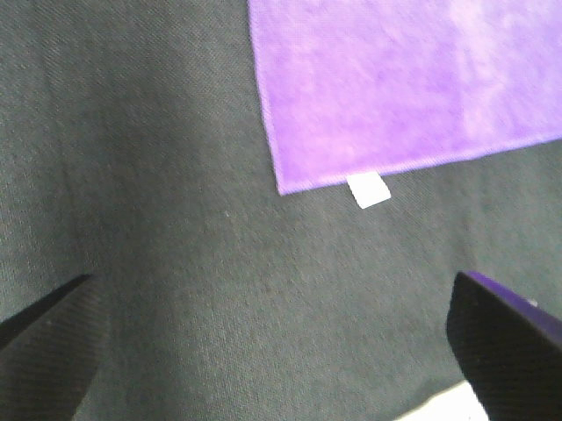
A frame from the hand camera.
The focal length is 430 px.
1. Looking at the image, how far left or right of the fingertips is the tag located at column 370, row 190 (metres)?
right by 0.061 metres
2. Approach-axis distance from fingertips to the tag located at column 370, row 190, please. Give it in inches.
6.2 inches
